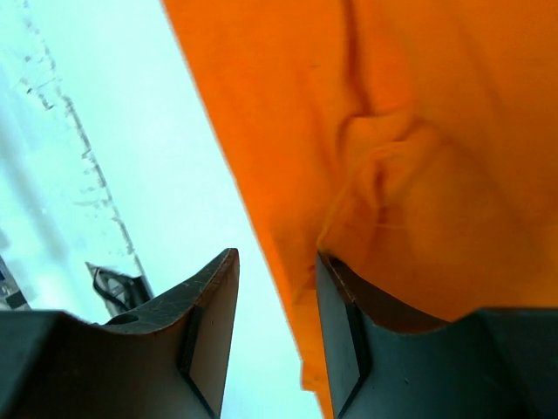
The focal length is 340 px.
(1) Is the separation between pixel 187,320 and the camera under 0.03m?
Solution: no
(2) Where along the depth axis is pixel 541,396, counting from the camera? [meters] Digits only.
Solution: 0.028
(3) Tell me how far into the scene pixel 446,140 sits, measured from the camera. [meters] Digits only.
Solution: 0.116
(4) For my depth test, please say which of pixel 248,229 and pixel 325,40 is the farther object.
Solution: pixel 248,229
